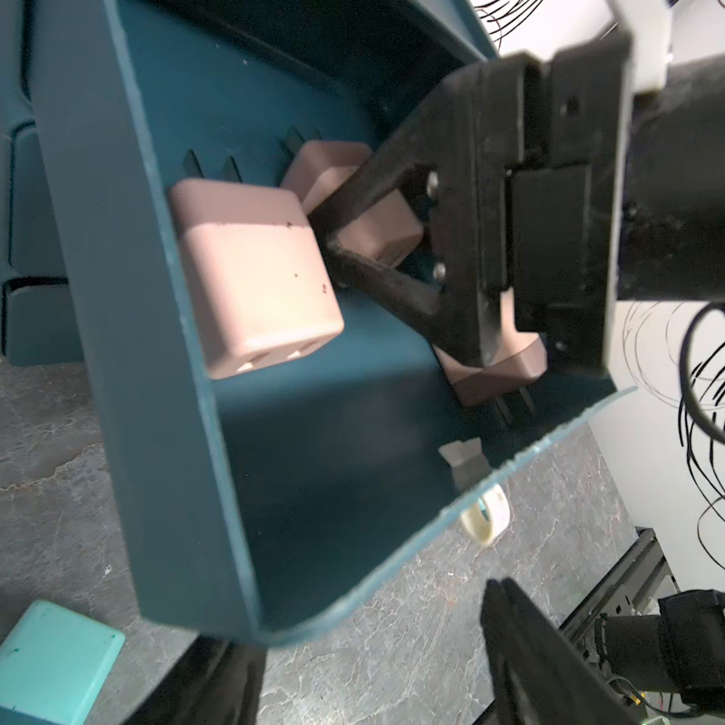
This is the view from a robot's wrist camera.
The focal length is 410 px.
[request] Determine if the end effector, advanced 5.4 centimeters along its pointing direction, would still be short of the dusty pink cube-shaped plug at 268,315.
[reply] no
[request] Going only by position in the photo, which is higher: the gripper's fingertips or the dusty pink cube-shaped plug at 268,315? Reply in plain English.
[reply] In the photo, the dusty pink cube-shaped plug at 268,315 appears higher than the gripper's fingertips.
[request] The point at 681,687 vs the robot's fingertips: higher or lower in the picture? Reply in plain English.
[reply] In the picture, the point at 681,687 appears lower than the robot's fingertips.
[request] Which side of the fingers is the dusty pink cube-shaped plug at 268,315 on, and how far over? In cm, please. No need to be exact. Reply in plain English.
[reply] Something like 3 centimeters left.
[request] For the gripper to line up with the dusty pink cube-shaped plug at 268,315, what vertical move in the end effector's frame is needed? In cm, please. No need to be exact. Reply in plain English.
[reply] A correction of 5 centimeters up.
